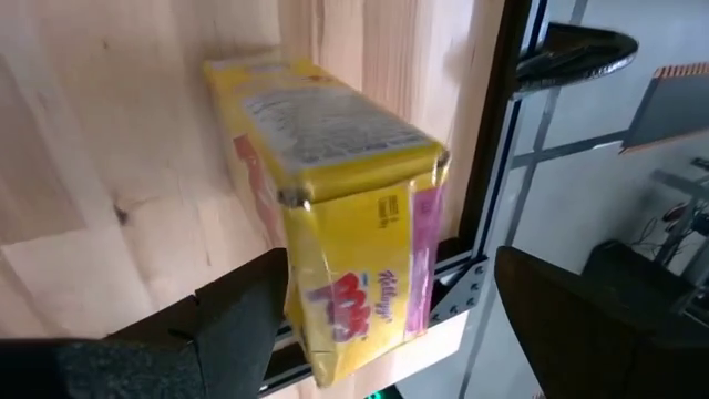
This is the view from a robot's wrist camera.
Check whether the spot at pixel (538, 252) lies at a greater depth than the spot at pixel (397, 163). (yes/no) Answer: yes
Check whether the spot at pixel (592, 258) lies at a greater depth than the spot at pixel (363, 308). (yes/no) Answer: yes
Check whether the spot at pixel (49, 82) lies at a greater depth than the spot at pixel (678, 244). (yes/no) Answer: no
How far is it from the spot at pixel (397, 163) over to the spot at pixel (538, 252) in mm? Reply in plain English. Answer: About 2548 mm apart.
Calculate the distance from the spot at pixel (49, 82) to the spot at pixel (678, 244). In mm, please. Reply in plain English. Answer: It's about 3629 mm.
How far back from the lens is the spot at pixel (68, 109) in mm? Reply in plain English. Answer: 146 mm.
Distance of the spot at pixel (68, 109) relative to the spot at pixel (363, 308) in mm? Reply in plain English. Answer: Somewhere around 146 mm.
